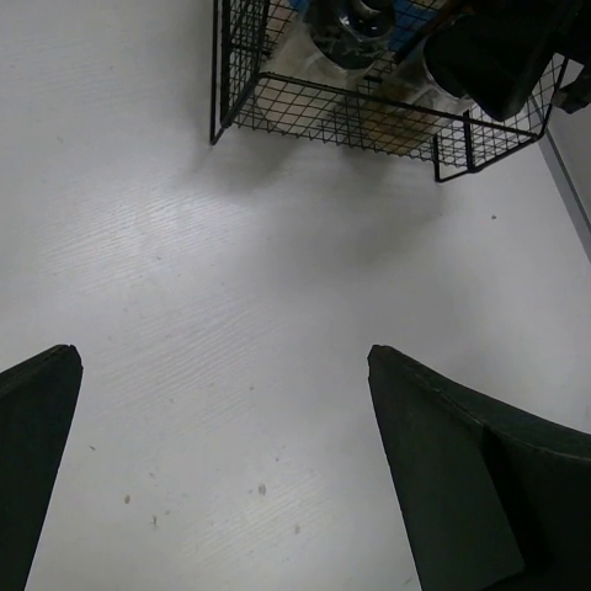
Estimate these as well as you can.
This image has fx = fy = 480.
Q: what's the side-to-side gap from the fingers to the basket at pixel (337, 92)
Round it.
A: The side offset from the fingertips to the basket at pixel (337, 92) works out to 7 cm to the right.
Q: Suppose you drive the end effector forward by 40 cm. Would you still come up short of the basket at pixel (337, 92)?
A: No.
